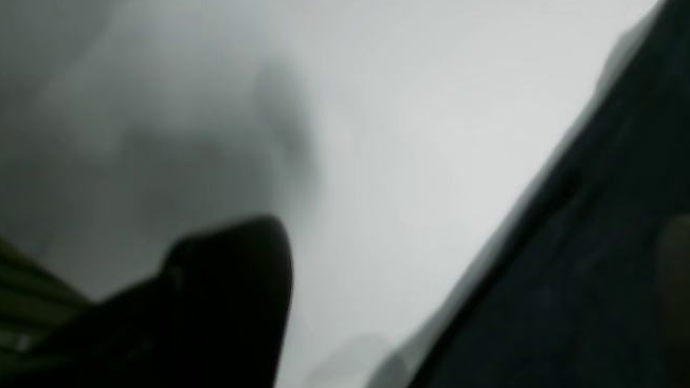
<question>Give me the range from the camera to the surface at x=577, y=169.</question>
<answer>23.9 centimetres</answer>
<question>I want to know how far the surface at x=523, y=336 is from the camera.</question>
<answer>22.2 centimetres</answer>
<question>Find the difference in distance from the camera, the surface at x=252, y=86 versus the surface at x=645, y=351.</question>
<answer>6.5 centimetres</answer>
<question>What depth does the camera see the surface at x=642, y=11 at?</question>
<answer>26.1 centimetres</answer>
